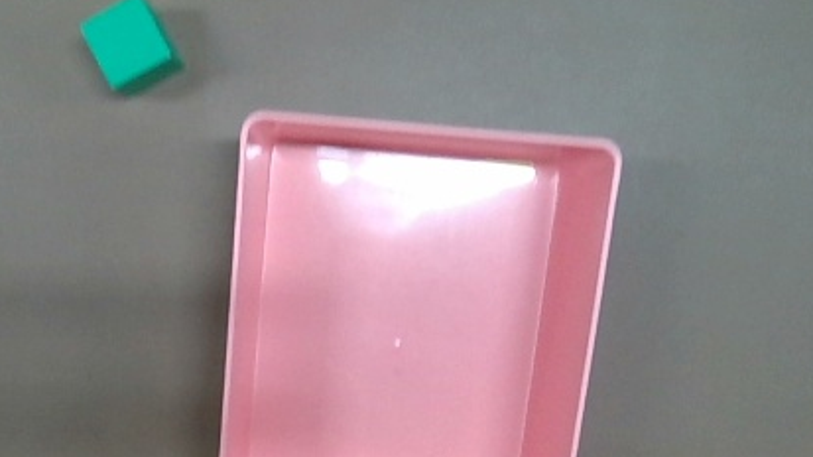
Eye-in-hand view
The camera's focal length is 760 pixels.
Judging from the image, how far is the pink tray at pixel column 418, row 272 from the green cube at pixel column 128, row 42 in centimetres?
Answer: As the crow flies, the pink tray at pixel column 418, row 272 to the green cube at pixel column 128, row 42 is 27.0 cm.
Quick one: depth of the pink tray at pixel column 418, row 272 in centimetres?
Answer: The z-distance from the camera to the pink tray at pixel column 418, row 272 is 59.3 cm.
To grasp the green cube at pixel column 128, row 42, what opening width is needed in centimetres?
Answer: From the image, the width of the green cube at pixel column 128, row 42 is estimated at 5.1 cm.
the depth at the green cube at pixel column 128, row 42 in centimetres?
Answer: The distance from the camera to the green cube at pixel column 128, row 42 comes out to 53.0 cm.
